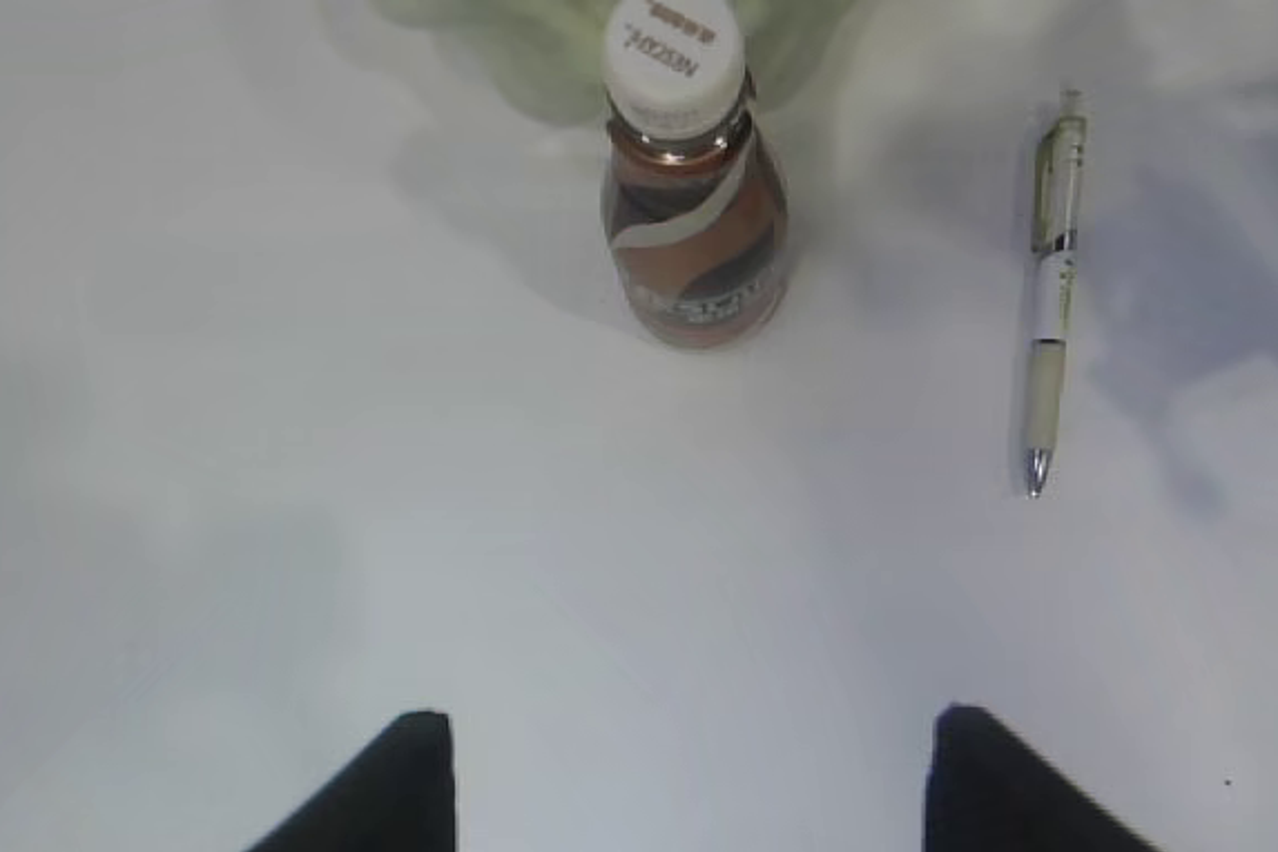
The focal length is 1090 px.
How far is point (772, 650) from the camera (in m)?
0.385
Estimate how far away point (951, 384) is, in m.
0.394
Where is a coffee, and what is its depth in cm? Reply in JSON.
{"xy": [690, 226], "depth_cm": 29.9}
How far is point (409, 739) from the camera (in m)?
0.109
